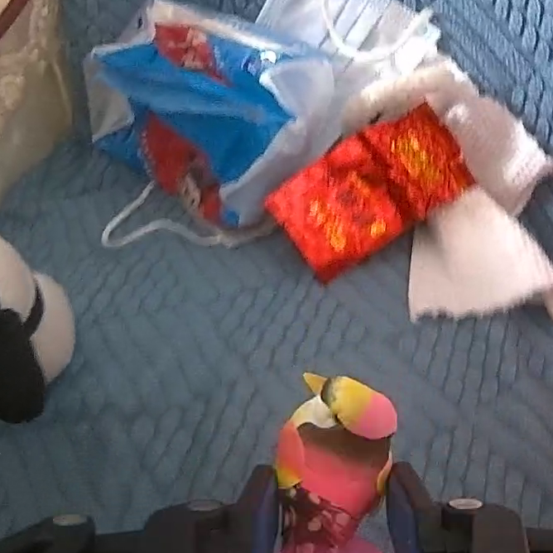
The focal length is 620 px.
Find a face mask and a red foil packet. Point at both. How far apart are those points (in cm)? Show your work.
Face mask: at (319, 5), depth ≈ 29.5 cm
Red foil packet: at (375, 185), depth ≈ 29.7 cm
Offset in the image plane ≈ 10.3 cm
Depth offset = 29.7 - 29.5 = 0.2 cm
Straight-line distance = sqrt(offset in the image plane^2 + depth offset^2) = sqrt(10.3^2 + 0.2^2) = 10.3 cm
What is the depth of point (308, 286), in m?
0.294
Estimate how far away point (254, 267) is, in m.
0.303
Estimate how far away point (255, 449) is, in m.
0.236
